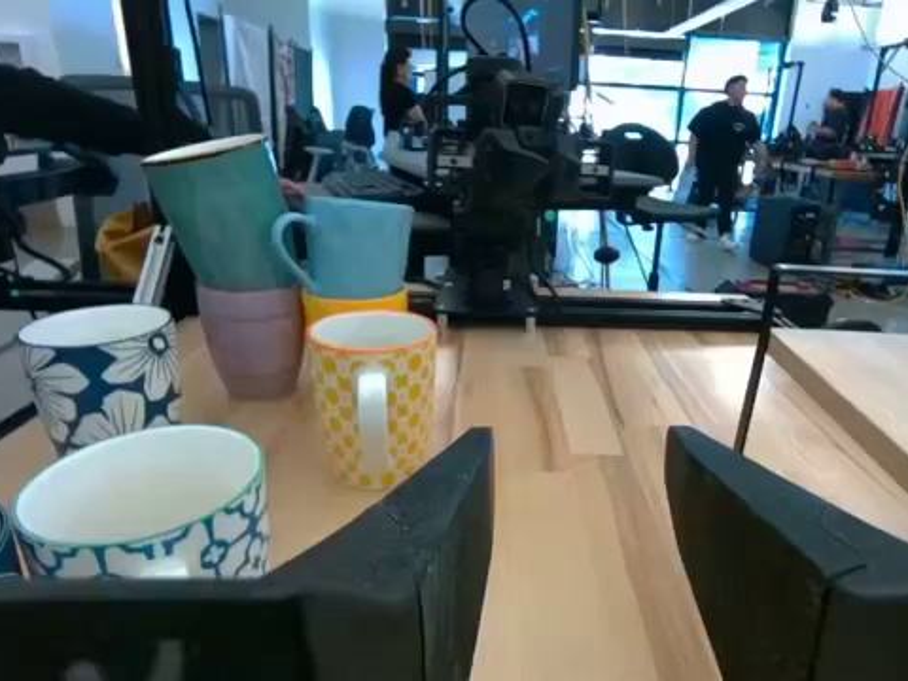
- Where should a text box go to avoid covering the cup, right or left?
- right
- After turning the image a quarter turn counterclockwise, would the cup sit below or above the yellow-patterned mug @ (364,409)?
- below
